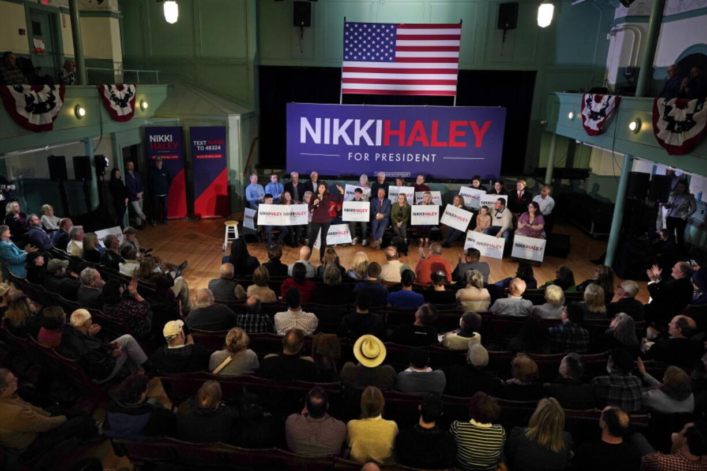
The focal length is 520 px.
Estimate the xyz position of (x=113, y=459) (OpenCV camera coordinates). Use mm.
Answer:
(-2042, 1906, 4406)

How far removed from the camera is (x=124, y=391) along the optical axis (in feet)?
11.8

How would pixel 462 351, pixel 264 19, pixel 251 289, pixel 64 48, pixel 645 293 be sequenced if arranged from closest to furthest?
pixel 462 351 < pixel 251 289 < pixel 645 293 < pixel 64 48 < pixel 264 19

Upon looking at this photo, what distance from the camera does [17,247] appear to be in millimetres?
7605

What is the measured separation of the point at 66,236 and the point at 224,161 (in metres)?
5.08

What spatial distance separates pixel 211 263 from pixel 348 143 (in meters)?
4.16

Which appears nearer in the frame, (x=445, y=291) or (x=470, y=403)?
(x=470, y=403)

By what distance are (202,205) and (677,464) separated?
1075 centimetres

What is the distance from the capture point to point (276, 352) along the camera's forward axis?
4.91 metres

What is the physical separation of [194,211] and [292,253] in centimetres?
347

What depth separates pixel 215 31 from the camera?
13.1 meters

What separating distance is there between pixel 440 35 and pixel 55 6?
816 cm

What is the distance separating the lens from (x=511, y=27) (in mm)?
12953

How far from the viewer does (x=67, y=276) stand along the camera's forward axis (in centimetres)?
621

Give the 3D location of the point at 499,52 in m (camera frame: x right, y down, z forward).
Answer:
(3.76, -4.74, 13.37)

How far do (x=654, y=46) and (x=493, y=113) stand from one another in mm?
3529

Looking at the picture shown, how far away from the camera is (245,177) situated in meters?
13.0

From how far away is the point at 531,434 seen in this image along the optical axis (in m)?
3.41

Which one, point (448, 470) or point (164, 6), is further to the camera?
point (164, 6)

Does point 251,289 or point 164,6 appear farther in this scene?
point 164,6

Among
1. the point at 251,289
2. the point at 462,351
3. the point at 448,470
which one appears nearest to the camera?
the point at 448,470

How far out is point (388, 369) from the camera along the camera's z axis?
4.15 metres

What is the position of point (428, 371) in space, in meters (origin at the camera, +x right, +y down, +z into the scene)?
(0.60, 1.08, 4.11)
